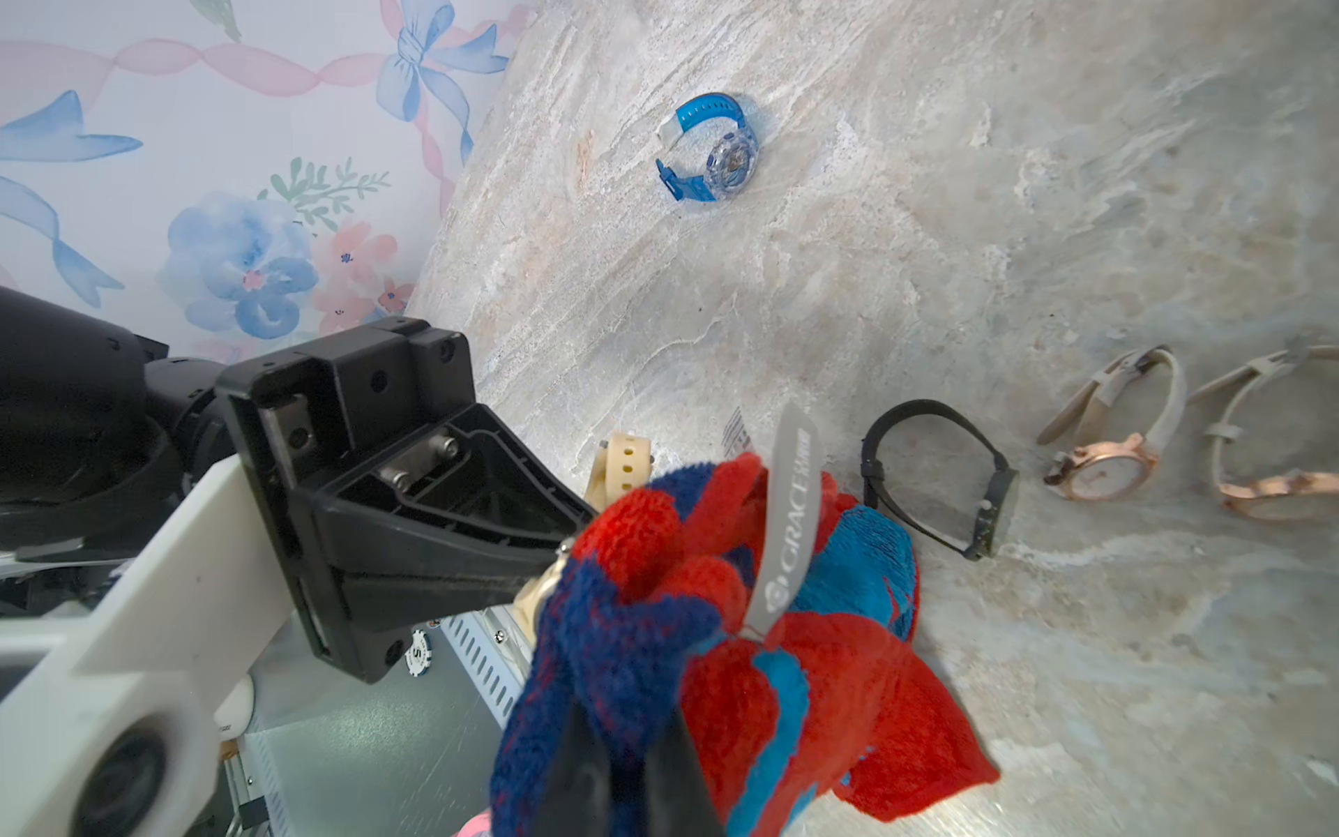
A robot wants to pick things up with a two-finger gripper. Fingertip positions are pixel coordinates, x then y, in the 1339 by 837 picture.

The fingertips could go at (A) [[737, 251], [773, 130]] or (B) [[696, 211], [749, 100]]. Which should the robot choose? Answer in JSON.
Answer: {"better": "B", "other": "slips"}

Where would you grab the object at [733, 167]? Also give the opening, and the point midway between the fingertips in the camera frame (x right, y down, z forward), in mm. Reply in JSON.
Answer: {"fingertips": [[662, 201], [757, 108]], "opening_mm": 90, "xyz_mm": [51, -186, 358]}

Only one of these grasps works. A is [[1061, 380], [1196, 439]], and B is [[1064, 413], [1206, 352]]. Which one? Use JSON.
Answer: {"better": "A", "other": "slips"}

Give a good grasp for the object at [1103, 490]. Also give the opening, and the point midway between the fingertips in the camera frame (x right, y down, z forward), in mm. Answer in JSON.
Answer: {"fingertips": [[1013, 403], [1220, 469]], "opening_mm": 71, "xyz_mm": [212, 6, 213]}

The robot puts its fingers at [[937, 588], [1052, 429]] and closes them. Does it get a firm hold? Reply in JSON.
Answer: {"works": false, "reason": "blocked"}

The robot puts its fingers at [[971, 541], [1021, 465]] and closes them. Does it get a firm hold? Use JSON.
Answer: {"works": false, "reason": "finger_hits_object"}

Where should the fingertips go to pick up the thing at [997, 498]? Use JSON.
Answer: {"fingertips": [[953, 488], [1043, 505]]}

